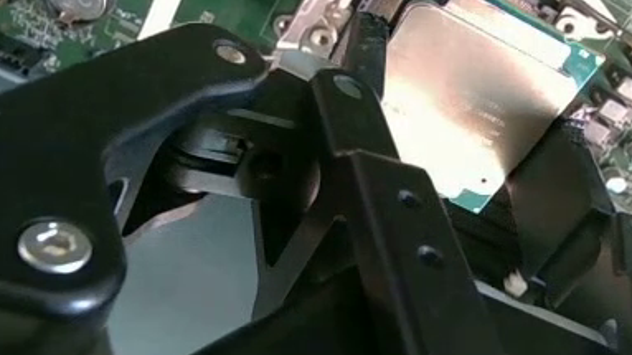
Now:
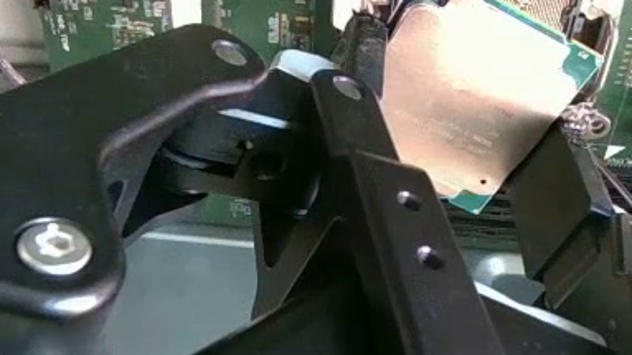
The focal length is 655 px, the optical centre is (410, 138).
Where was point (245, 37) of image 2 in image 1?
out of view
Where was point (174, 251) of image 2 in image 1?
hidden
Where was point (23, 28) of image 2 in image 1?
out of view
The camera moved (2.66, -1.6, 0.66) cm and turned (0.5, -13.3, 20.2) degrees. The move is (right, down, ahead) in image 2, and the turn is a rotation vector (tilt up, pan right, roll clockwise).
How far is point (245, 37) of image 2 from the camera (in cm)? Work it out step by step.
Same point in image 1: out of view, so can't triangulate
Depth ≈ 21.5 cm
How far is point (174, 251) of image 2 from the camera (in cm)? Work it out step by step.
Same point in image 1: hidden, so can't triangulate
Depth ≈ 25.0 cm
